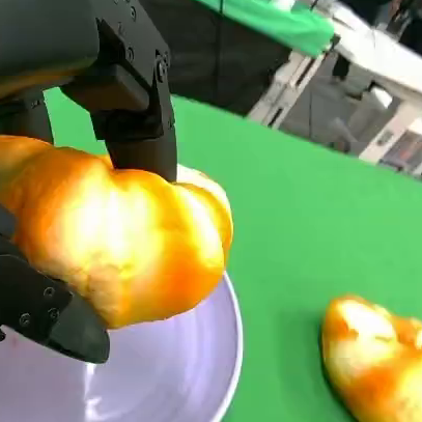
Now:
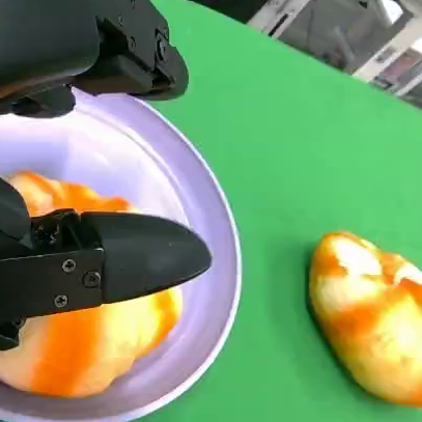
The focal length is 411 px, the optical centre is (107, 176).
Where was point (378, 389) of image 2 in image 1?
out of view
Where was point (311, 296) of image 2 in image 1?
[326, 364]
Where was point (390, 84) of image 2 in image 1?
[400, 167]
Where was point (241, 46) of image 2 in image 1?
[233, 134]
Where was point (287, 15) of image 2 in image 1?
[282, 108]
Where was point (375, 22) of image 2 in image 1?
[371, 111]
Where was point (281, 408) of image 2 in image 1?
out of view
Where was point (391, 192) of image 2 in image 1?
[403, 260]
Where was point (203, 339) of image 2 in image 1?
[209, 404]
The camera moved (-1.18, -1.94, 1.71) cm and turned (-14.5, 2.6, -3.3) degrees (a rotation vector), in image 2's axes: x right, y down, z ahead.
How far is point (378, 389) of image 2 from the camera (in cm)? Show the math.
Match in image 1: out of view, so can't triangulate
Depth ≈ 22.0 cm
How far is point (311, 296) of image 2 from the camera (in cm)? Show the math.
Match in image 1: (326, 364)
Lens distortion: too large to triangulate
Depth ≈ 25.1 cm
